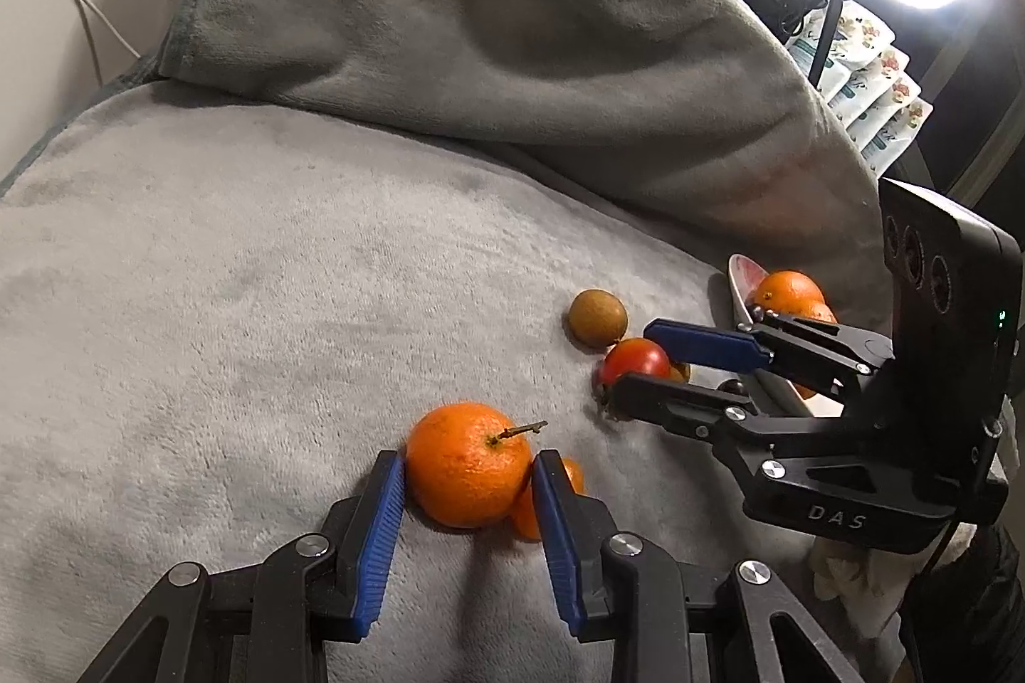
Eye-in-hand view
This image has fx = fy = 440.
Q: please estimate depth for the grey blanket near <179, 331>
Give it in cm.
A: 11.6 centimeters
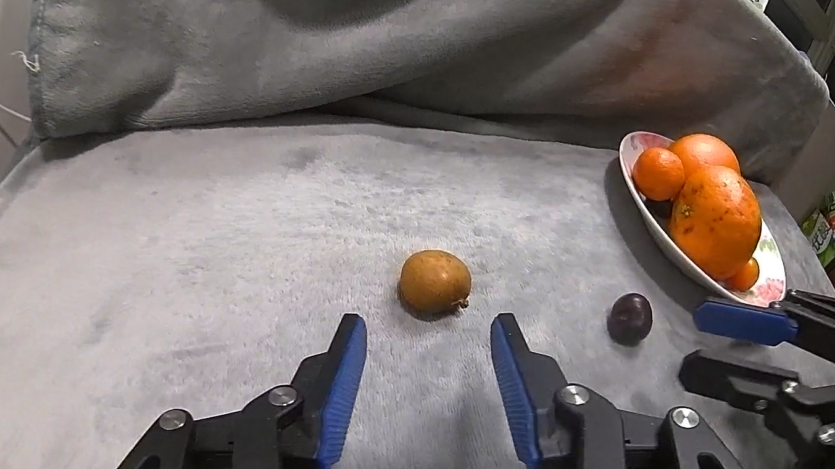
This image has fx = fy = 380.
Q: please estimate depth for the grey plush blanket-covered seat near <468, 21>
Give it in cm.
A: 19.7 centimeters
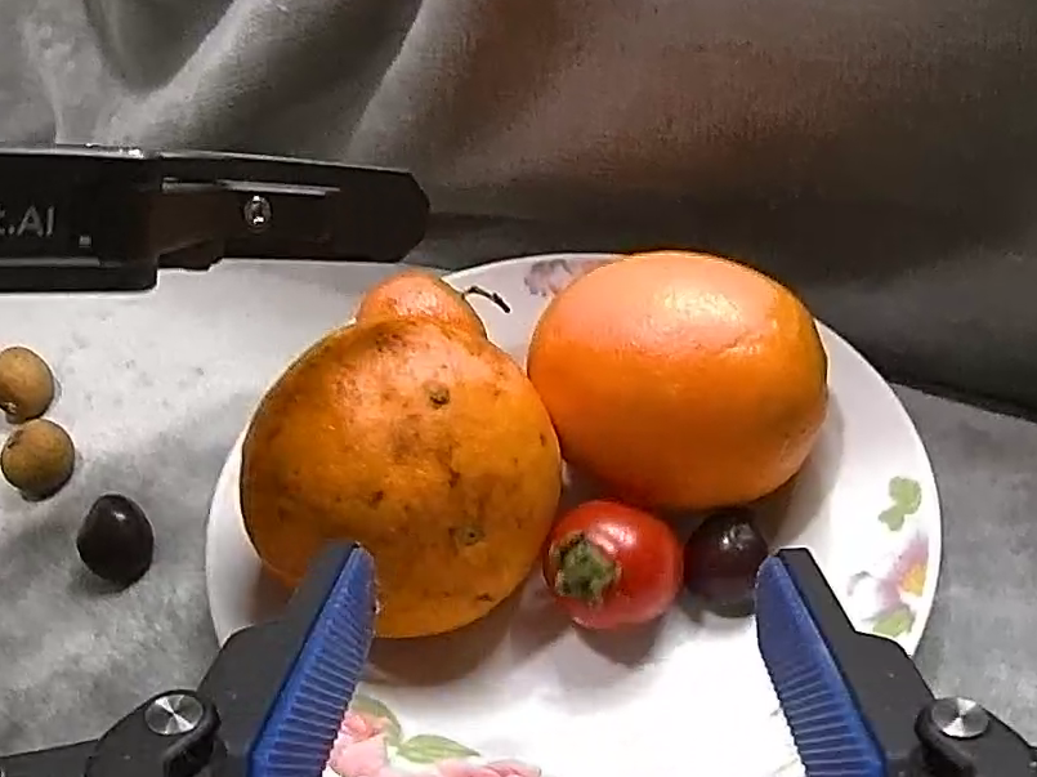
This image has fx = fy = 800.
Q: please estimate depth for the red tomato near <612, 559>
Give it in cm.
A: 16.3 centimeters
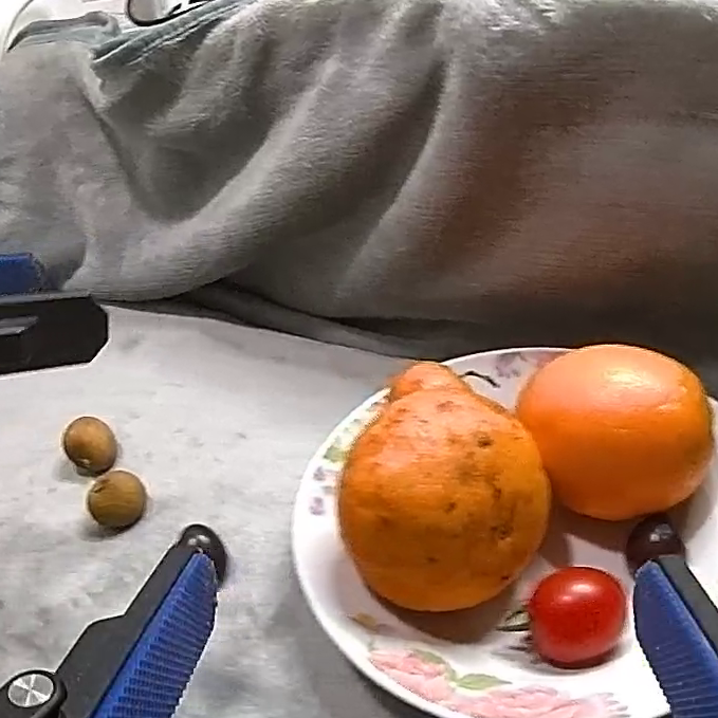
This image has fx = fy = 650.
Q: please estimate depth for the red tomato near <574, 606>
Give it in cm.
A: 18.8 centimeters
